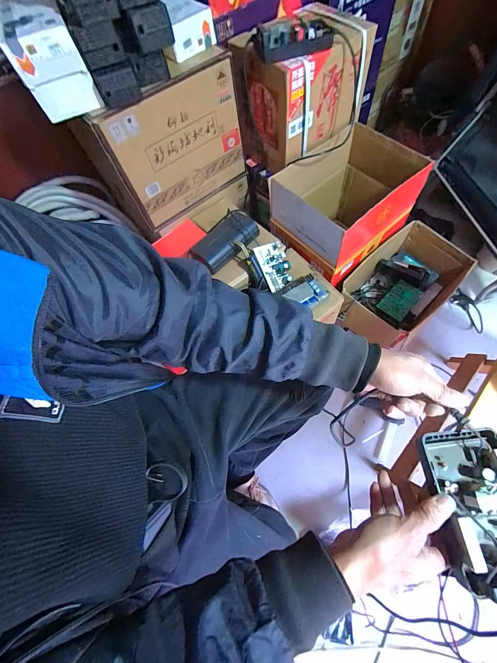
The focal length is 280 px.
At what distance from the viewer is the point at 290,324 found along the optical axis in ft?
1.066

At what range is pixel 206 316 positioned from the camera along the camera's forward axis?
1.096ft

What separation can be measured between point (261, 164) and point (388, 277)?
586 mm

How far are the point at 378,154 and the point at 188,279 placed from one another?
85.2 cm

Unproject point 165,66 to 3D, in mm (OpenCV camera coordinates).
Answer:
(-175, -570, 624)

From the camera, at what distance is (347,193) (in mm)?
1078

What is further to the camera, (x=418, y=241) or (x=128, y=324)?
(x=418, y=241)

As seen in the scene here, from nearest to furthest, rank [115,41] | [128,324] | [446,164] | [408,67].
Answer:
1. [128,324]
2. [115,41]
3. [446,164]
4. [408,67]

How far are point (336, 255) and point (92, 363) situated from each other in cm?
66.6

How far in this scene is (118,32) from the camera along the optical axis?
55.1cm

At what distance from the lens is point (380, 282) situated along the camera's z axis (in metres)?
1.016

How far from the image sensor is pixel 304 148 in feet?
2.795

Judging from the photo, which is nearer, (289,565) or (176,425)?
(289,565)

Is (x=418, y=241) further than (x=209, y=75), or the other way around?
(x=418, y=241)

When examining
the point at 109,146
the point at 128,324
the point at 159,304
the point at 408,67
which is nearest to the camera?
the point at 128,324

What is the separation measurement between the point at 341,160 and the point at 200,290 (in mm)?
888

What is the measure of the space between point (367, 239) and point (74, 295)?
810mm

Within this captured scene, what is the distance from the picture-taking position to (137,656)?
0.241 m

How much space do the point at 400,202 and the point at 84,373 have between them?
2.936 feet

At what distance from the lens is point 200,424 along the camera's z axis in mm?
503

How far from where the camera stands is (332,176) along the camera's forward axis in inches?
38.71

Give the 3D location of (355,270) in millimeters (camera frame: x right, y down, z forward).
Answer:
(350, -197, 890)

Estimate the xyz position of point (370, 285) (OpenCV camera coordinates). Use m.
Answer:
(0.458, -0.170, 1.024)
